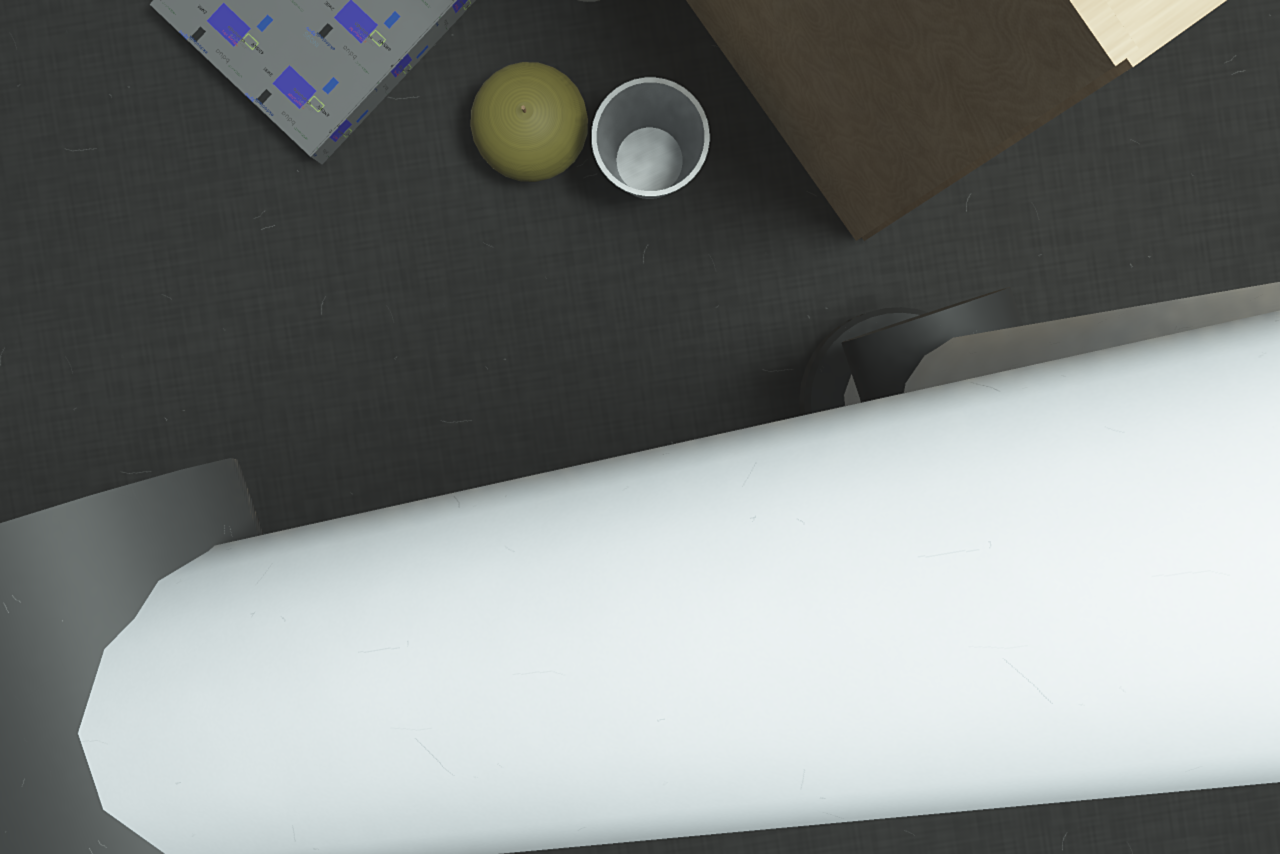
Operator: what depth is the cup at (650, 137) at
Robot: 897 millimeters
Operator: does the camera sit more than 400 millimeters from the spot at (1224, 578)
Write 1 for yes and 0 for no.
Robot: 0
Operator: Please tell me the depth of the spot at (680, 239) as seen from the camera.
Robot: 904 millimeters
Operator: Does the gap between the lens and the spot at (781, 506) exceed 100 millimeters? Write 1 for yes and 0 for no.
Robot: 1
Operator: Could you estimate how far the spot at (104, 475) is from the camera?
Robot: 909 millimeters
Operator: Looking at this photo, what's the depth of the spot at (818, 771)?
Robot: 214 millimeters
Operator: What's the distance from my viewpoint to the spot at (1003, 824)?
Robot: 917 millimeters
